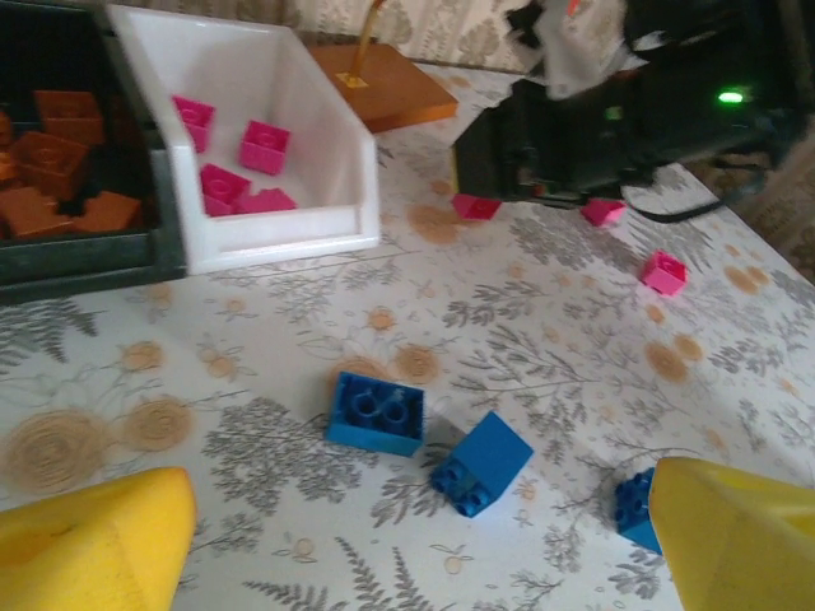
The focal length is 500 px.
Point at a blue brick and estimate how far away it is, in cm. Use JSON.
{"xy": [377, 416], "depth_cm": 25.9}
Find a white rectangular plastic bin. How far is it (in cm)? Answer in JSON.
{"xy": [252, 70], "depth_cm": 37.1}
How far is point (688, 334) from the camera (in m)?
0.437
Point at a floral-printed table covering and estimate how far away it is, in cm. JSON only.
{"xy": [518, 315], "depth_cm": 37.5}
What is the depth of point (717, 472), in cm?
8.2
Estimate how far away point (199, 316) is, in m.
0.280
